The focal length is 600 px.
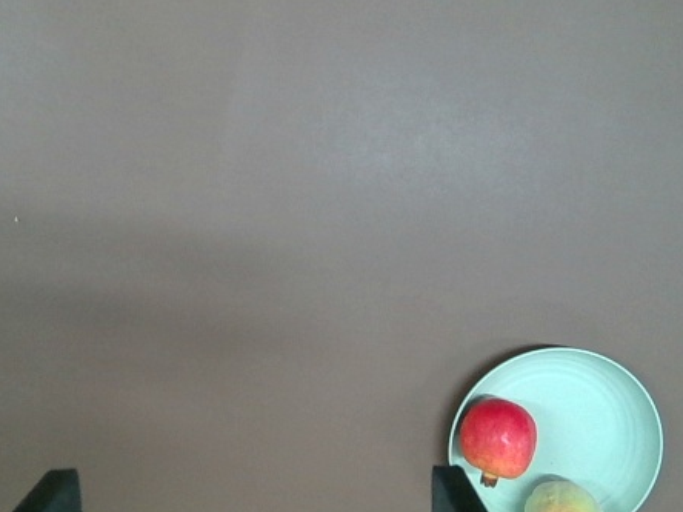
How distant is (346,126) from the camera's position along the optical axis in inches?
24.27

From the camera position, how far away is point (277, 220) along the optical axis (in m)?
0.63

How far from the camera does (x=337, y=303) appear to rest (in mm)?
640

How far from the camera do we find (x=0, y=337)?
63.2cm

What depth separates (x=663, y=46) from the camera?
0.62 metres

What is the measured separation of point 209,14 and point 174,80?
0.248 feet

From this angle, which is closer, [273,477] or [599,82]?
[599,82]

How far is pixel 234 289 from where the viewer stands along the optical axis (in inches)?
24.99

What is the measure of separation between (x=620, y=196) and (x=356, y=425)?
0.37m

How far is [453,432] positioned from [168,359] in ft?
1.04

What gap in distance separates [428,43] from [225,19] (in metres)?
0.21

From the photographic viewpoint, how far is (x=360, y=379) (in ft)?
2.14

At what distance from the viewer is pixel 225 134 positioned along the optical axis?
0.61 m

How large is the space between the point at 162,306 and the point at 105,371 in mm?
100

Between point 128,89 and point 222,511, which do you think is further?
point 222,511

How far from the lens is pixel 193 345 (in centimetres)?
64.1

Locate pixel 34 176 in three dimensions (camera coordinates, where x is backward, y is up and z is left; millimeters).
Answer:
(-611, 86, 328)

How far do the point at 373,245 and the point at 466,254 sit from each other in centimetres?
9.9

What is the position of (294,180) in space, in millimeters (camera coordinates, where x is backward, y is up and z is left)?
(-622, 79, 50)

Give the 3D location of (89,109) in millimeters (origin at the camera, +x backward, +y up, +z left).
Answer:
(-604, 153, 263)
